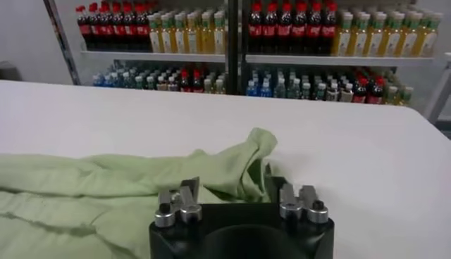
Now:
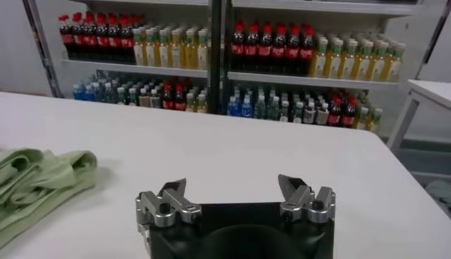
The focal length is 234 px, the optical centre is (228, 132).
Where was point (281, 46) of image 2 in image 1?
[301, 24]
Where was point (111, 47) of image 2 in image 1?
[128, 35]
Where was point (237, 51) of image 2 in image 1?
[255, 33]
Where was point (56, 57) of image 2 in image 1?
[76, 49]
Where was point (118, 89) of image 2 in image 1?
[136, 78]
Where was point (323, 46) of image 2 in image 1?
[348, 21]
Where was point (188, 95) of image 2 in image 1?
[205, 81]
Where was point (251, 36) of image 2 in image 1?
[270, 16]
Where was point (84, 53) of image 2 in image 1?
[102, 44]
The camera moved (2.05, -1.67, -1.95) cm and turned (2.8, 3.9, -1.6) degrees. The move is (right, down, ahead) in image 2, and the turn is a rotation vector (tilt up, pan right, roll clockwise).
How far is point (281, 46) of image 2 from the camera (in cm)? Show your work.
Same point in image 1: (301, 24)
Lens distortion: small
Corrected for the turn = (301, 24) rotated by (-2.8, -3.9, 1.6) degrees = (285, 41)
Disparity in y = 41 - 46 = -5 px, too small to triangulate
Depth by eye ~ 120.1 cm
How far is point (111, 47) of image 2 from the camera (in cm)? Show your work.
Same point in image 1: (128, 35)
Lens distortion: small
Corrected for the turn = (128, 35) rotated by (-2.8, -3.9, 1.6) degrees = (113, 42)
Disparity in y = 42 - 47 = -5 px, too small to triangulate
Depth by eye ~ 130.7 cm
